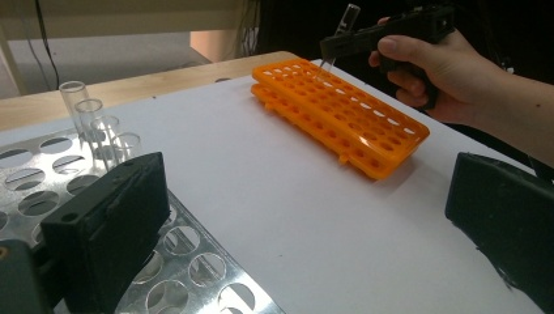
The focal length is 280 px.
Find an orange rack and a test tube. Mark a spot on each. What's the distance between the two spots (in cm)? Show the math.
Orange rack: at (366, 131), depth: about 34.7 cm
Test tube: at (73, 92), depth: about 18.4 cm
Difference in the image plane: about 24.3 cm
Depth difference = 34.7 - 18.4 = 16.3 cm
Distance = sqrt(difference in the image plane^2 + depth difference^2) = sqrt(24.3^2 + 16.3^2) = 29.3 cm
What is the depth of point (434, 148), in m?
0.44
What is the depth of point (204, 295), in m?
0.14
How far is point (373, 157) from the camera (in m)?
0.35
